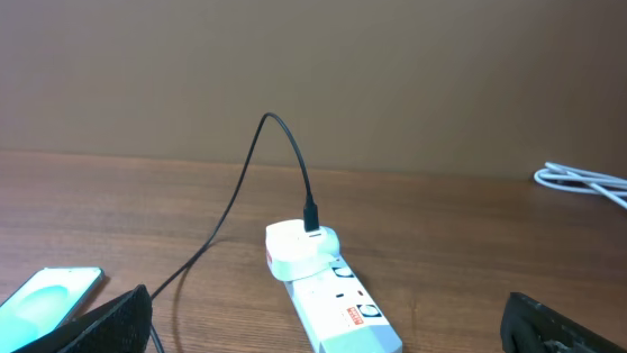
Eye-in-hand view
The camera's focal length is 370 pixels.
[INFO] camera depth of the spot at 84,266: 401 millimeters
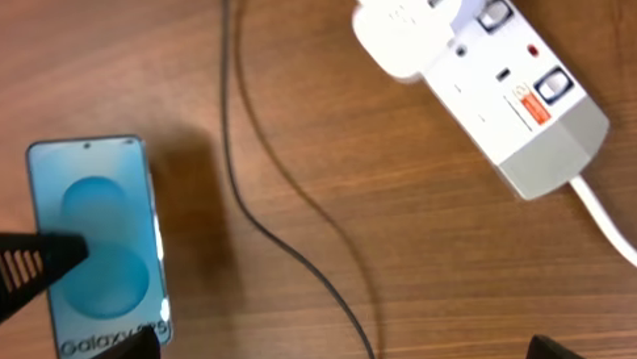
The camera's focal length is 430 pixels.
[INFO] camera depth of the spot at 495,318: 280 millimeters
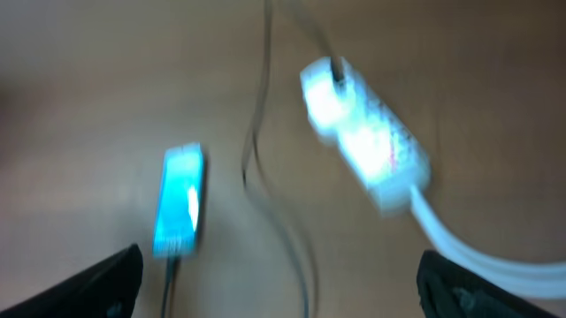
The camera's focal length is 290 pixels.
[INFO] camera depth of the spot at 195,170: 416 millimeters
